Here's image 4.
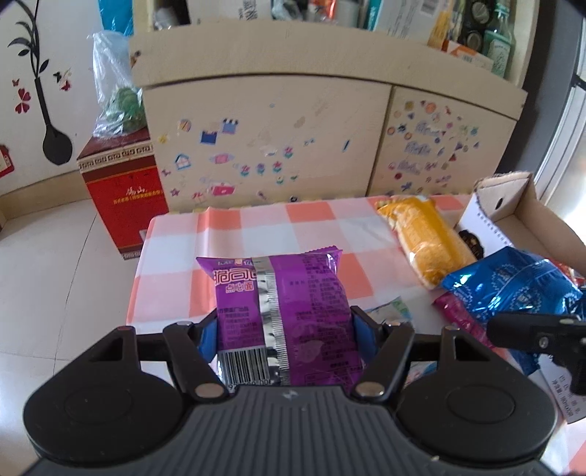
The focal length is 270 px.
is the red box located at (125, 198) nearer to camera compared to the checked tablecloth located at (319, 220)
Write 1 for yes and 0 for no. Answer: 0
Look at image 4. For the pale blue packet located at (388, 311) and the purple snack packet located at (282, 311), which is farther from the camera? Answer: That would be the pale blue packet.
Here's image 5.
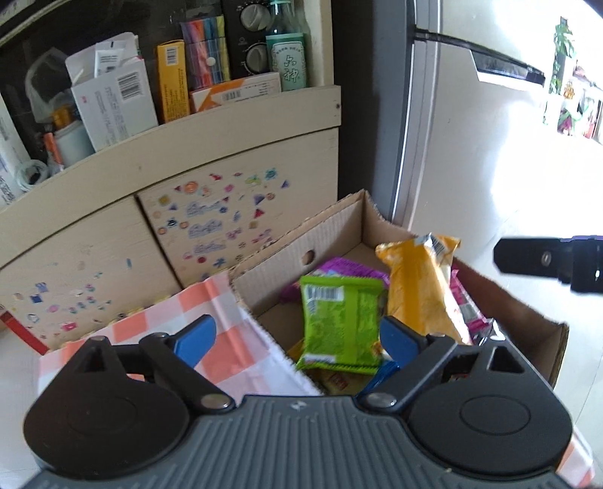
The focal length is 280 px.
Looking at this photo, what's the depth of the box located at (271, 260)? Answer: Estimated at 26.9 cm.
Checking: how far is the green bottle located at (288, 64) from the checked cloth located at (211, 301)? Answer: Somewhere around 31.6 cm.
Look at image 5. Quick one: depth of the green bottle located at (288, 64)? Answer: 29.2 cm, roughly.
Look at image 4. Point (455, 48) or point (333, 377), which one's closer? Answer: It's point (333, 377).
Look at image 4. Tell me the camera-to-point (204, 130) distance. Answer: Maybe 25.7 cm.
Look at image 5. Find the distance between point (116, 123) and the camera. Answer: The camera is 21.2 cm from point (116, 123).
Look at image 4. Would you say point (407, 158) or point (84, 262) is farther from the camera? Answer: Looks like point (84, 262).
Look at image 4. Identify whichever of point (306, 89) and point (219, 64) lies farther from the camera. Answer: Point (306, 89), by depth.
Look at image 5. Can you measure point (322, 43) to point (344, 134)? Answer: Roughly 19.3 cm.
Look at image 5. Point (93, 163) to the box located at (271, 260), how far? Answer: The distance is about 21.0 cm.
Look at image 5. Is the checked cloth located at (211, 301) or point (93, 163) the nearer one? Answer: Point (93, 163) is in front.
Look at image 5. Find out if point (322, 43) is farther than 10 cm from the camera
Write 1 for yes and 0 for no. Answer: 1
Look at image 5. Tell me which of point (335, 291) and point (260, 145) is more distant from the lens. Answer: I'd go with point (260, 145).
